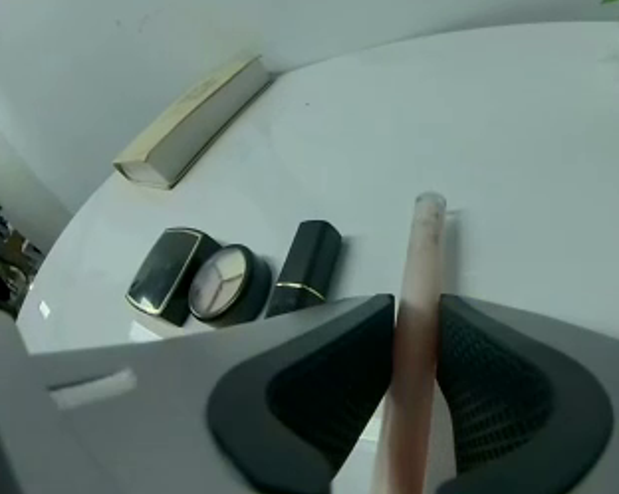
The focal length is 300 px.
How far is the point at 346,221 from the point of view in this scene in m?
0.18

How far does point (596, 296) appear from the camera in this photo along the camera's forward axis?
0.08m

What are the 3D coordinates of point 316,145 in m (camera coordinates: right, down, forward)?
(0.003, -0.084, 0.248)

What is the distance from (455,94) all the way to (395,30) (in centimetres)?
17.4

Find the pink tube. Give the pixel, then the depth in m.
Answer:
(419,294), 0.120 m

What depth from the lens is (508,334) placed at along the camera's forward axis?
0.235 feet

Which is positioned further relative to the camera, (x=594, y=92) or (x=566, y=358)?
(x=594, y=92)

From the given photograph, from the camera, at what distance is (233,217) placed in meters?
0.25

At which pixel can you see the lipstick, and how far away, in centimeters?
(308, 262), 15.2 centimeters

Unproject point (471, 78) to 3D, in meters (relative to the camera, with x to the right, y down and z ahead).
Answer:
(0.124, -0.134, 0.189)

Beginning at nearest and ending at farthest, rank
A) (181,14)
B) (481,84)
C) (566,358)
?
(566,358) < (481,84) < (181,14)

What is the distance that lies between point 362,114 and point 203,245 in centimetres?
16.2

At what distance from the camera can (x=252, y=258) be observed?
183 millimetres

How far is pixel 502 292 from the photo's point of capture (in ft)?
0.36

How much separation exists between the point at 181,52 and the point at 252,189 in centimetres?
40.2

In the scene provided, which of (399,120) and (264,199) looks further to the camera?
(264,199)

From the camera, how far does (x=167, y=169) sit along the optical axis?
35.1 centimetres

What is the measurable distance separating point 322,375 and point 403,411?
1.82 inches

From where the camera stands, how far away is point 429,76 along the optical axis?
0.22m
